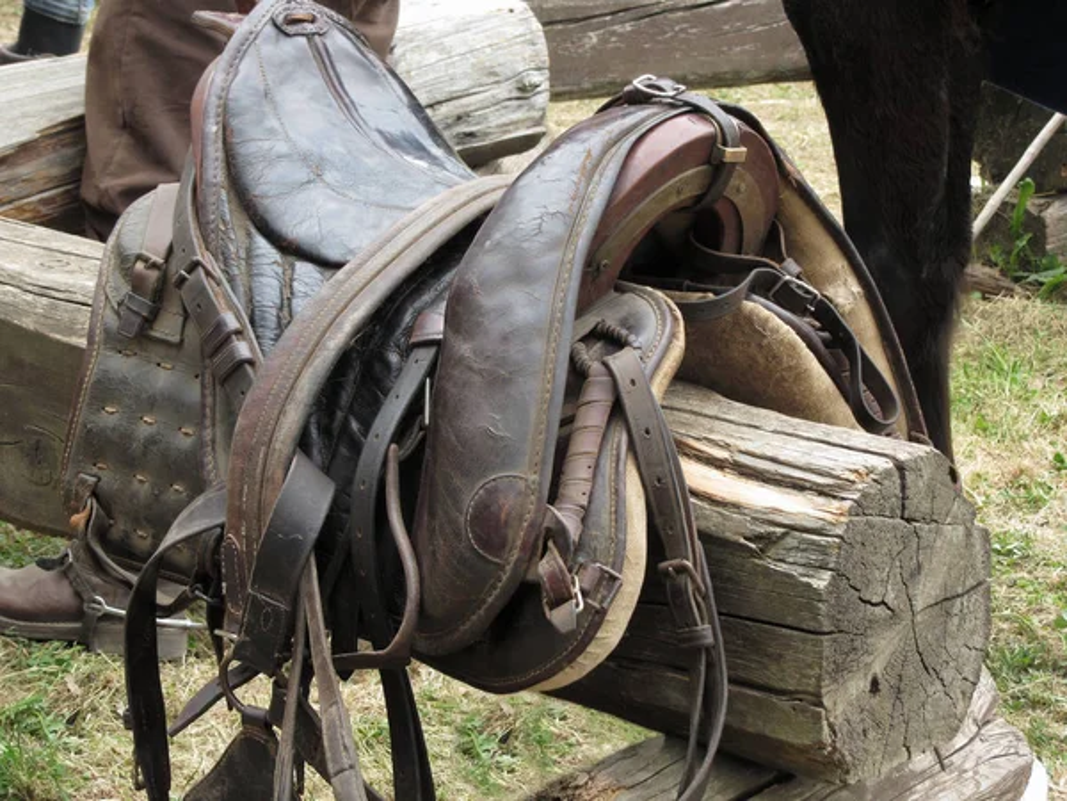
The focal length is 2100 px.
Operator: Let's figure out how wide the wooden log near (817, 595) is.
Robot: 0.29 m
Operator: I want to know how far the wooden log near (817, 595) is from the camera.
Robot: 1.52 m
